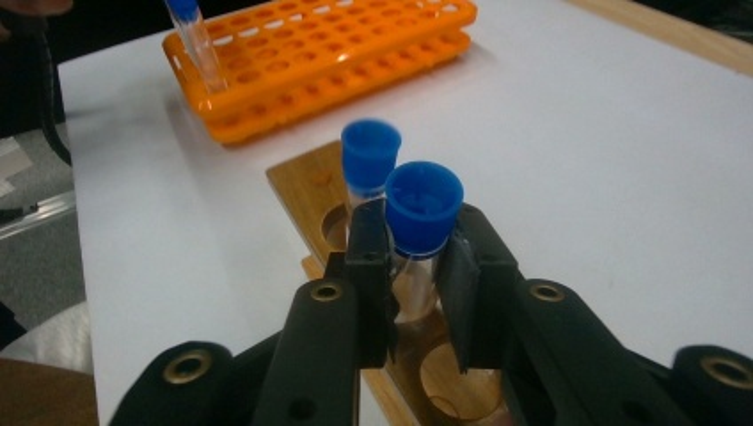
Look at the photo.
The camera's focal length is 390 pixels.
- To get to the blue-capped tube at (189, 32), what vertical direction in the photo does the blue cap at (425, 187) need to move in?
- up
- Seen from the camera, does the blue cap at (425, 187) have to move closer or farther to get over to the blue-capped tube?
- farther
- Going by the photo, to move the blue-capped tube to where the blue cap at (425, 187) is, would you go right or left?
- right
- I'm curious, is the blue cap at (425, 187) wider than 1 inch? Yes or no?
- no
